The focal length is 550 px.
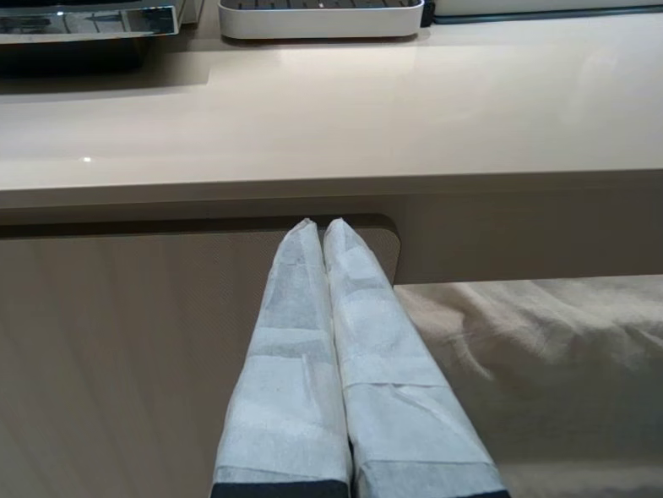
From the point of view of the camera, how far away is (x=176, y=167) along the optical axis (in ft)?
1.133

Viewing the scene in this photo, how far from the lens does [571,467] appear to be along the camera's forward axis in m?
0.745

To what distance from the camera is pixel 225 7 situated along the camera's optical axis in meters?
0.502

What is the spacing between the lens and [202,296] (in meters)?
0.388

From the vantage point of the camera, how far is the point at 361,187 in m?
0.353

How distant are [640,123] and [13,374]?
0.527 meters

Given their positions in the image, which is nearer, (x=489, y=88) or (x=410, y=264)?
(x=410, y=264)

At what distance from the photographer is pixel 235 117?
0.399 m

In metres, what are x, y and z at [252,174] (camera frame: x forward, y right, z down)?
(0.343, -0.050, -0.047)

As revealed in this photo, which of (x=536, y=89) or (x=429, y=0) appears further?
(x=429, y=0)

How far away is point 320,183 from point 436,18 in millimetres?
317

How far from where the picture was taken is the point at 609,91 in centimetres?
46.2

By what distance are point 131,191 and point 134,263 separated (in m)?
0.055

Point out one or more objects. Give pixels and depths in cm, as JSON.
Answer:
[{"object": "cabinet door", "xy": [54, 382], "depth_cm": 43.6}]

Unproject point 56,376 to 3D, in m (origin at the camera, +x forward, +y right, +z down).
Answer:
(0.431, -0.231, 0.107)

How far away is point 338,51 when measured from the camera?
1.659 feet

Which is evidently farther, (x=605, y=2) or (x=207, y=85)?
(x=605, y=2)

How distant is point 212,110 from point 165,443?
12.77 inches
